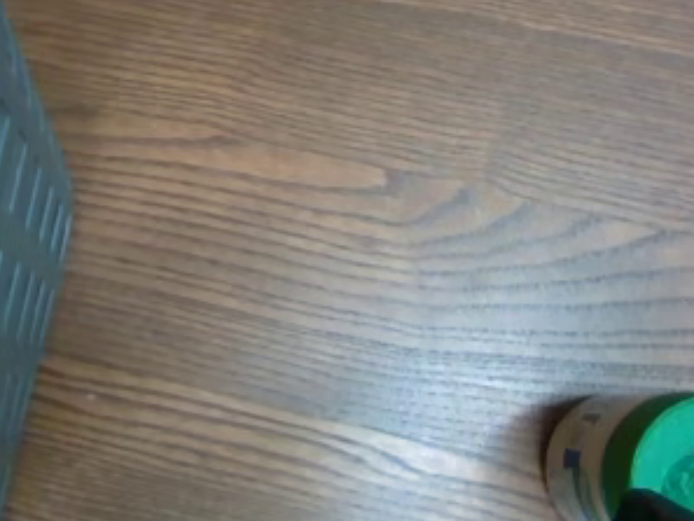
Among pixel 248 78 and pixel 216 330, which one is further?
pixel 248 78

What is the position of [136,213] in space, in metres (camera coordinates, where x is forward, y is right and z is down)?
(0.357, -0.102, -0.023)

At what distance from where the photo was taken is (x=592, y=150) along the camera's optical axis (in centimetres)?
38.7

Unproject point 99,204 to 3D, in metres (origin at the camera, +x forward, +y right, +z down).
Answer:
(0.355, -0.120, -0.027)

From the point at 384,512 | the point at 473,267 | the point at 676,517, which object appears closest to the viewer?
the point at 676,517

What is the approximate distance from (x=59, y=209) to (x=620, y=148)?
0.873 feet

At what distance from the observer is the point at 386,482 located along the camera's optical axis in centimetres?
34.7

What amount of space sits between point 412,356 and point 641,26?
0.203 metres

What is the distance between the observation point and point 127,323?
0.347 m

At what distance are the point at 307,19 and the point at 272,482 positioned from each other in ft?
0.743

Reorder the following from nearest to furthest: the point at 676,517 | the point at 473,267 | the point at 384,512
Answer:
1. the point at 676,517
2. the point at 384,512
3. the point at 473,267

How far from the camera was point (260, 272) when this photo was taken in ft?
1.175

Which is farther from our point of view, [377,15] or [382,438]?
[377,15]

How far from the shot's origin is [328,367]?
1.160 feet

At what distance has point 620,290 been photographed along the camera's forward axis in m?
0.375

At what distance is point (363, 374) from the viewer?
355 millimetres

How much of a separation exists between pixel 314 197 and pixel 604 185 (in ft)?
0.455

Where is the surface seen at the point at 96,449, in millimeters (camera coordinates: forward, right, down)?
(335, -115, 87)

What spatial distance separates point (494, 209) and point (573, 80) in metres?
0.078

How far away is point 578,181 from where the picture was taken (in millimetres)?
383

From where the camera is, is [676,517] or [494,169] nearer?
[676,517]

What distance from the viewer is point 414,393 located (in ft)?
1.167

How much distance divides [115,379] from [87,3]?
7.57 inches
